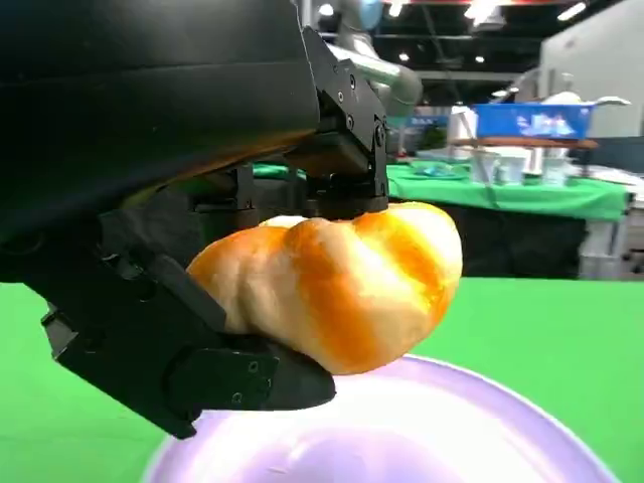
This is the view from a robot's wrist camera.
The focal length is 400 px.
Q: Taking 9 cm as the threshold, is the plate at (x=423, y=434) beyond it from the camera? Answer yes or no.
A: Yes
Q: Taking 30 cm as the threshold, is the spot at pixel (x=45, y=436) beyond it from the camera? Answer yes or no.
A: No
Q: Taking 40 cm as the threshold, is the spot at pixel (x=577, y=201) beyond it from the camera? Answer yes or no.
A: Yes
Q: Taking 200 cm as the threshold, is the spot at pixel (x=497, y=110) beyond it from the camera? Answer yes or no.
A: No
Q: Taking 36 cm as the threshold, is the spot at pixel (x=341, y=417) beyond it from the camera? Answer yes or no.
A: No
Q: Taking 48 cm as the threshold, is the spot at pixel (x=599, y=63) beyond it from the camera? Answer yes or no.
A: Yes
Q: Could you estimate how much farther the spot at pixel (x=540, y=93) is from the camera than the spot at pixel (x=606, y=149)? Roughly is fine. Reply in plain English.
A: I'd say 20 cm.
